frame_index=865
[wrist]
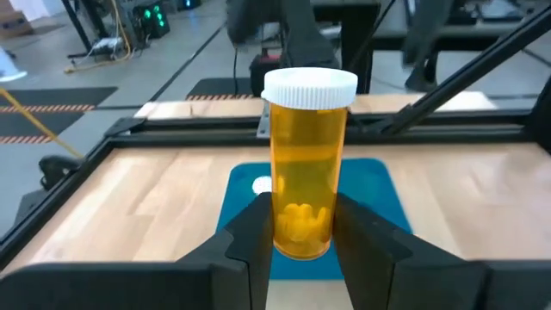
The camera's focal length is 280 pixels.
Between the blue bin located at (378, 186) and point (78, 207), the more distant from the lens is point (78, 207).
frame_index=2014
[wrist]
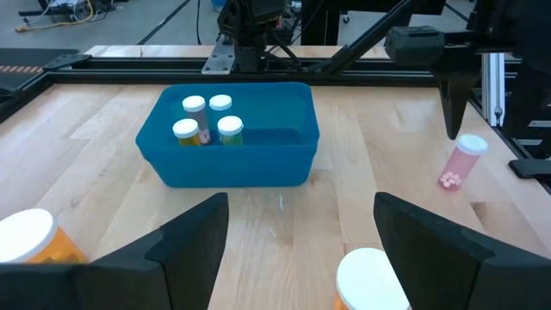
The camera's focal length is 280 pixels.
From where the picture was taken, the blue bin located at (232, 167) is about 29.0 centimetres away.
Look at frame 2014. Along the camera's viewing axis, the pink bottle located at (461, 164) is 28.6 centimetres out.
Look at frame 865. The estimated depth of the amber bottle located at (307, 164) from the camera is 8.5 centimetres.
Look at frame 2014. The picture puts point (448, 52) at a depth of 21.1 centimetres.
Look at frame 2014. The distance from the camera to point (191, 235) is 7.2 centimetres.
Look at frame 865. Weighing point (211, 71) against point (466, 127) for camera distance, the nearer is point (466, 127).
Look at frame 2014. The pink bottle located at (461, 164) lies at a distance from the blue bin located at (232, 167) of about 23.6 centimetres.
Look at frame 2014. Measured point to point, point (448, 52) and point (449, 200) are 16.3 centimetres apart.
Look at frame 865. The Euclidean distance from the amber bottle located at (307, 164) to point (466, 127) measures 48.1 centimetres.
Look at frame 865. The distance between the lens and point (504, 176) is 37.9 centimetres.
